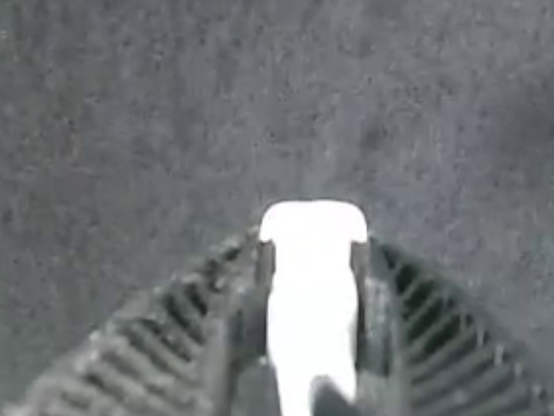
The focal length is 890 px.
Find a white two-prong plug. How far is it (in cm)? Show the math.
Pixel: (316, 318)
Edge pixels: (267, 320), (357, 320)
Apparent span = 357 - 267 = 90 px
Physical span ≈ 1.2 cm
Depth = focal length × physical span / apparent span = 890 × 1.2 / 90 = 11.9 cm
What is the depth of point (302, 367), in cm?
11.8
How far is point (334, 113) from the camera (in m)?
0.183
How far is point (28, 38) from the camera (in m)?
0.184
